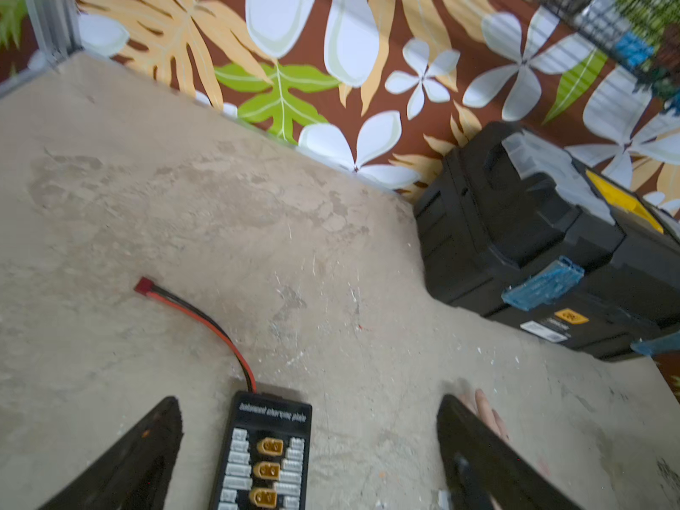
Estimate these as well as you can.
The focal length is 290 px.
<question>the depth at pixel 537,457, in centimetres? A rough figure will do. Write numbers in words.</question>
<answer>Thirty-six centimetres.</answer>
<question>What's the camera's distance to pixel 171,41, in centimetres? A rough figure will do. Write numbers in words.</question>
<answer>Thirty-eight centimetres.</answer>
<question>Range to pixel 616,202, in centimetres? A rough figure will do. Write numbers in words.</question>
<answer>Forty-two centimetres.</answer>
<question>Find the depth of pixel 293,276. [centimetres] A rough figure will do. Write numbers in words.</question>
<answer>Thirty-three centimetres.</answer>
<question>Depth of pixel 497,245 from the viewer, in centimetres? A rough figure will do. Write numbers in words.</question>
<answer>Thirty-four centimetres.</answer>
